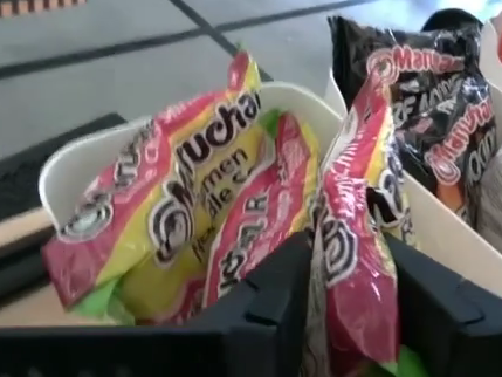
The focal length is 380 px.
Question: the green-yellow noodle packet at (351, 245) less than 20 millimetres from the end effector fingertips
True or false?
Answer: false

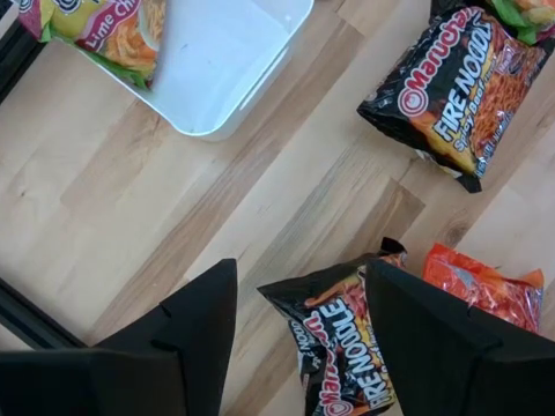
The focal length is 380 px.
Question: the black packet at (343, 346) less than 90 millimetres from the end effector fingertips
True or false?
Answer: false

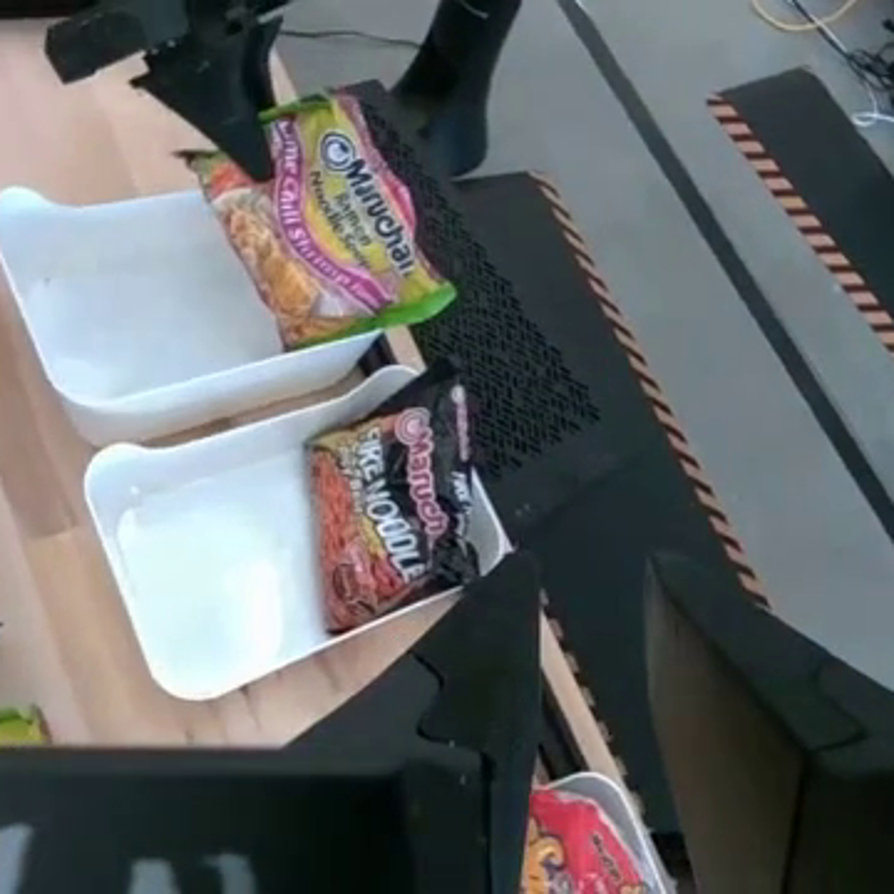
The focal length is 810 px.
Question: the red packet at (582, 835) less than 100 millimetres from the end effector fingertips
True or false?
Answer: false

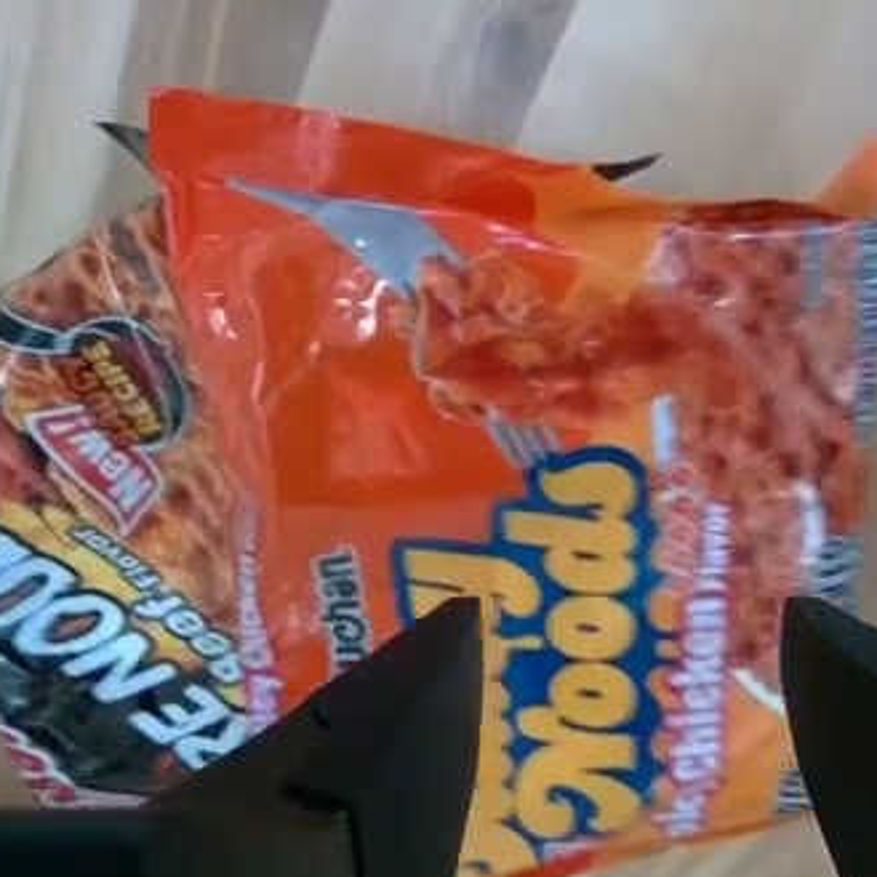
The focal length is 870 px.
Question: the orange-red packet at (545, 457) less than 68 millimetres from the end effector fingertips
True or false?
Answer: true

